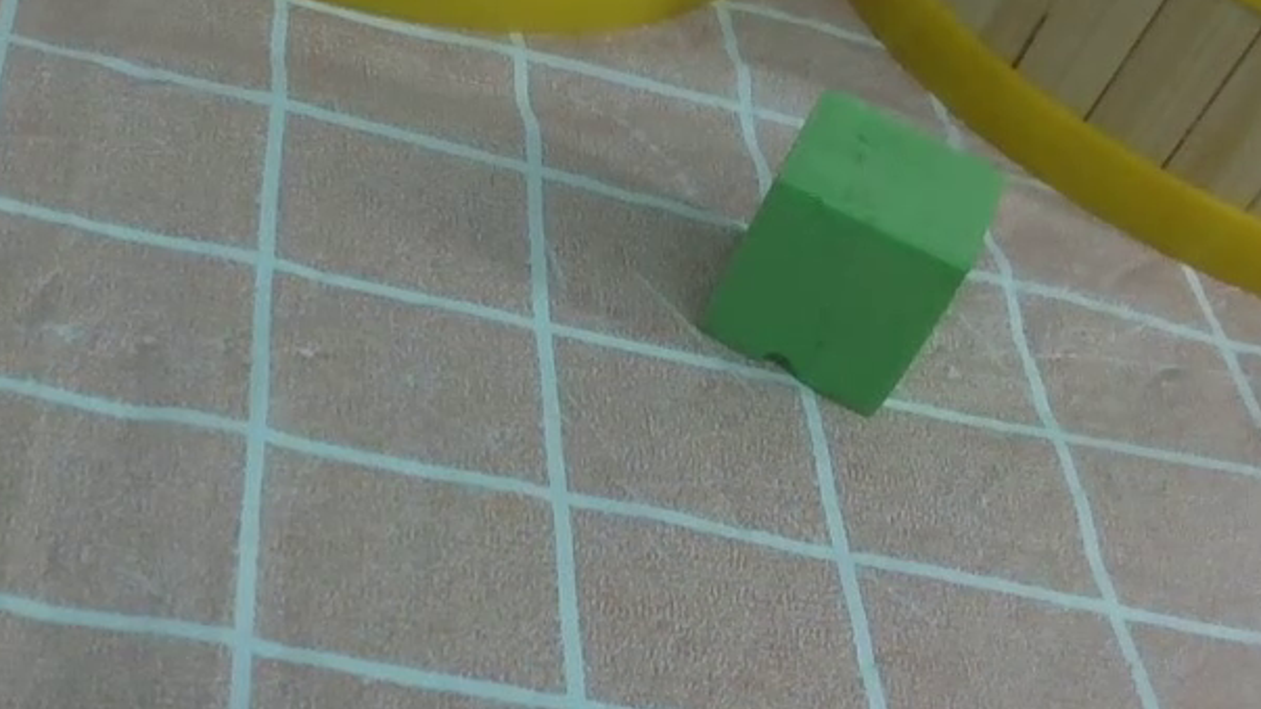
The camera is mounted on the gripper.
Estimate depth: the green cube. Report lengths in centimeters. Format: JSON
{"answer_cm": 30.7}
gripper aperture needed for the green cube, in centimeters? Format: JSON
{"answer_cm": 3.5}
